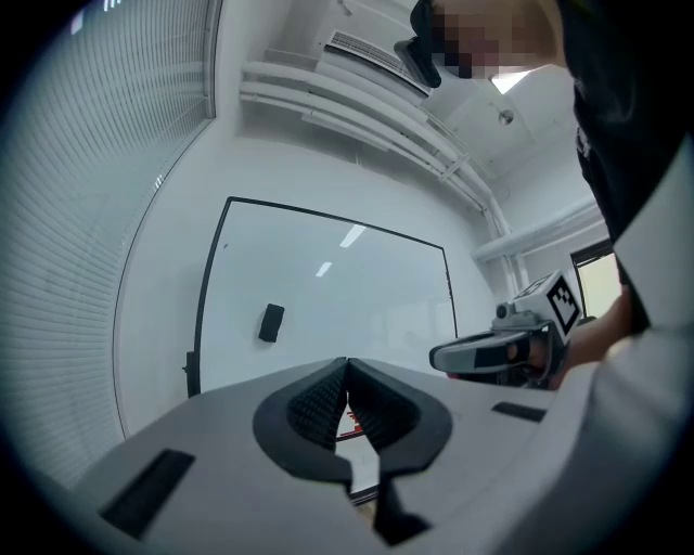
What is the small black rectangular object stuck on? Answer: The whiteboard
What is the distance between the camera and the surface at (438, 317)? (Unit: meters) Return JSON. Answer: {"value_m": 0.824}
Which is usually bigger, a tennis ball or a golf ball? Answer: A tennis ball is usually bigger than a golf ball.
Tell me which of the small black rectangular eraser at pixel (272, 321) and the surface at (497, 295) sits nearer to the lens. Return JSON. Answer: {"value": "small black rectangular eraser at pixel (272, 321)"}
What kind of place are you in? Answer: You are indoors, in a white-walled room with blinds and pipes near the ceiling.
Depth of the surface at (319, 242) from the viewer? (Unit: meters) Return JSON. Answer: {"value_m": 0.659}
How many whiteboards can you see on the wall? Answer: There is one whiteboard on the wall.
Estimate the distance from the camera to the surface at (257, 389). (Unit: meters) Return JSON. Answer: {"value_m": 0.062}
